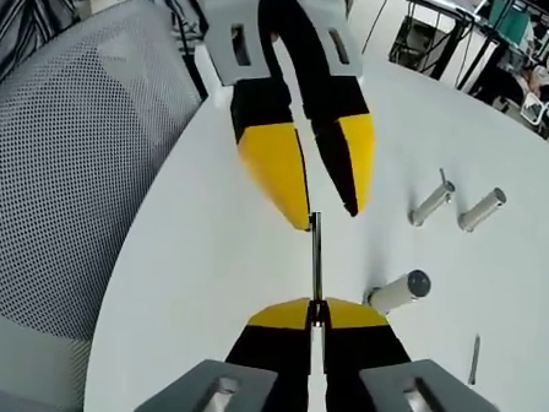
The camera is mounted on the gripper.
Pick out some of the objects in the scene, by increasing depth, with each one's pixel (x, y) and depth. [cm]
1. silver metal cylinder: [414, 285]; 14.6 cm
2. silver metal cylinder: [444, 194]; 20.7 cm
3. silver metal cylinder: [468, 221]; 25.4 cm

